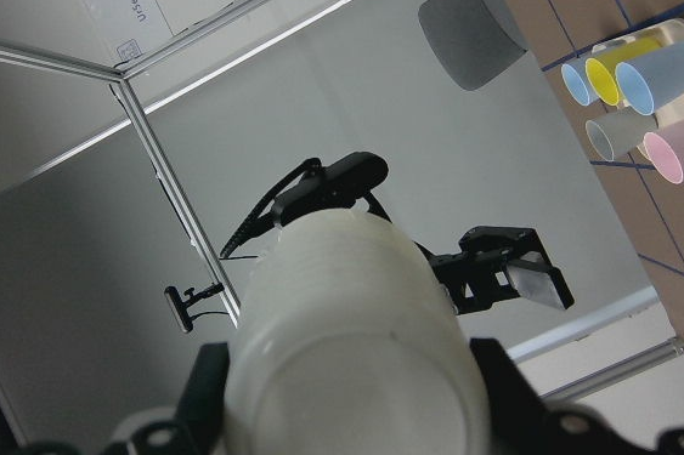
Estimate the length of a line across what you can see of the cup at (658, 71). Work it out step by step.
True size: about 6.7 cm
Opposite edges: (652, 52), (668, 103)
Size in pixels = sqrt((668 - 652)^2 + (103 - 52)^2) = 53 px
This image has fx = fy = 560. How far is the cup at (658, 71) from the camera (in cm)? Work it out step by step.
Depth = focal length * true size / size in pixels = 560 * 6.7 / 53 = 70.8 cm
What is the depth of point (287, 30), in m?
2.42
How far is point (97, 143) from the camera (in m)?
2.56
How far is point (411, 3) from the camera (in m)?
2.34
